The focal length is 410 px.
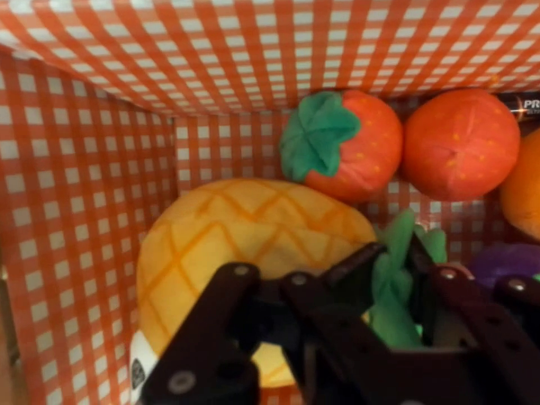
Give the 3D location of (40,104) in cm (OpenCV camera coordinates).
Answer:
(-7.7, -3.3, 14.8)

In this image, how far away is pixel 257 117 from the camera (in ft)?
0.713

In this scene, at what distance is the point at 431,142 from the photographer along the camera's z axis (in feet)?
0.570

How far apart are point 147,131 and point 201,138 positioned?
0.028m

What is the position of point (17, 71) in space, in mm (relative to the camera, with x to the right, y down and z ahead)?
(-79, -41, 138)

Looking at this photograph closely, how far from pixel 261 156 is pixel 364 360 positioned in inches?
5.88

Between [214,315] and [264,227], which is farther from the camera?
[264,227]

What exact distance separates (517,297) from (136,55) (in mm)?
138

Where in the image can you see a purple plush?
(536, 270)

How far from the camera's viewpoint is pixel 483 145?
0.547 ft

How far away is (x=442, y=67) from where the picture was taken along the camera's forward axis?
16.1 centimetres

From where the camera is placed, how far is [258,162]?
0.220 m

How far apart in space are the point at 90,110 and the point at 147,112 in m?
0.038

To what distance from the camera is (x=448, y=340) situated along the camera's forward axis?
0.105 m

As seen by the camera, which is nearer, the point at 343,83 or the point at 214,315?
the point at 214,315

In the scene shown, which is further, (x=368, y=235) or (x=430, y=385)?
(x=368, y=235)

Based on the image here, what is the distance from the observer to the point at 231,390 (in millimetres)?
86

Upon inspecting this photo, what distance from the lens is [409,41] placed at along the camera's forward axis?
137 millimetres

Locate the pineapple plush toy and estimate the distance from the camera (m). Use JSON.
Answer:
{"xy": [250, 230], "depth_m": 0.143}
